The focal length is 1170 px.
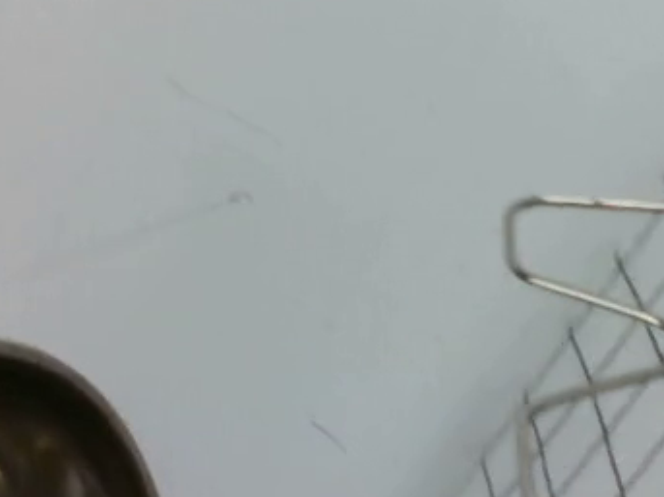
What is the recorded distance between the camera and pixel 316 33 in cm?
51.7

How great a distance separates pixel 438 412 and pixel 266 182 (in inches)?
6.34

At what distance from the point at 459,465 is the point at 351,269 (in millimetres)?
136

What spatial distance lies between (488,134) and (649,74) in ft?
0.260

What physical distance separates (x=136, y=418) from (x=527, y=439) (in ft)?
0.655

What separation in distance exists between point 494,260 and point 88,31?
8.62 inches

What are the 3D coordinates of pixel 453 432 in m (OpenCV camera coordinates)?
(0.065, 0.099, 0.623)

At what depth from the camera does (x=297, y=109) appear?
53.4 cm

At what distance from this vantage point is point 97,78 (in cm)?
52.1

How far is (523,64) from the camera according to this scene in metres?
0.532

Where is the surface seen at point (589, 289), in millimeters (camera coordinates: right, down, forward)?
(133, 21, 599)

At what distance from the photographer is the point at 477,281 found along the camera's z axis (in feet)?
1.912

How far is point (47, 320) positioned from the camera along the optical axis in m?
0.574

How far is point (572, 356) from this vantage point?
0.601m

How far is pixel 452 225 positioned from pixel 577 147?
0.231ft

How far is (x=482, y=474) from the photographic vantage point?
63.6 centimetres

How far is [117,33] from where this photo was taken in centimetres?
51.2

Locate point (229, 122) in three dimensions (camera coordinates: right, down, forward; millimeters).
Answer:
(-46, -57, 534)
